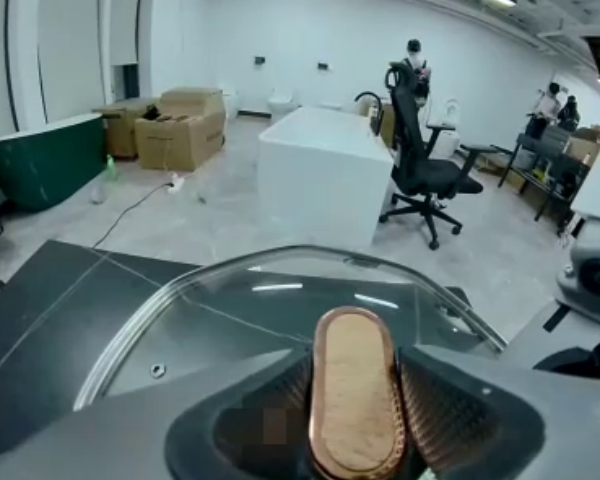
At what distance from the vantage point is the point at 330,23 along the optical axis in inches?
129.71

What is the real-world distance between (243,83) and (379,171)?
412.5 cm

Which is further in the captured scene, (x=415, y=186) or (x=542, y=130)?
(x=542, y=130)

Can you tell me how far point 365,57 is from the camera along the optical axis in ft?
11.528

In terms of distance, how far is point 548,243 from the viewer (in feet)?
5.679

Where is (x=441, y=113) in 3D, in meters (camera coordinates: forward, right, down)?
(3.724, 2.561, -2.412)

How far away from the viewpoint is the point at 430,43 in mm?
3092

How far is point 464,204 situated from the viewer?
7.204 feet

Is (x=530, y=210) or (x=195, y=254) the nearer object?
(x=195, y=254)

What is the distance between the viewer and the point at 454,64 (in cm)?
317.3

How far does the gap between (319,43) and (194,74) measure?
227.5cm

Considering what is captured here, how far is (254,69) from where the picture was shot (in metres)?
3.961

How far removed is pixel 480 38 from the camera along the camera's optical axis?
276.8 cm

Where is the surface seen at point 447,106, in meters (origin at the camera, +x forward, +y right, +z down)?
(3.622, 2.657, -2.521)

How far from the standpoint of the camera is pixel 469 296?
1206 mm

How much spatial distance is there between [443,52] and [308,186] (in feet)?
13.713

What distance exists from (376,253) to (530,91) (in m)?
5.215

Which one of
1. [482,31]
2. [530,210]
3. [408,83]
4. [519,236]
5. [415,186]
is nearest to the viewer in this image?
[408,83]

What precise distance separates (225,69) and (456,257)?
4865mm

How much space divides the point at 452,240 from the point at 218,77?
15.719ft

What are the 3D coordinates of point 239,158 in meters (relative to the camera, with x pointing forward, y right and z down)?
(2.564, -0.659, -0.857)

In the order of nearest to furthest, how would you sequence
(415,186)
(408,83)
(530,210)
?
(408,83) → (415,186) → (530,210)

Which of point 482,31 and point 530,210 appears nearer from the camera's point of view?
point 530,210
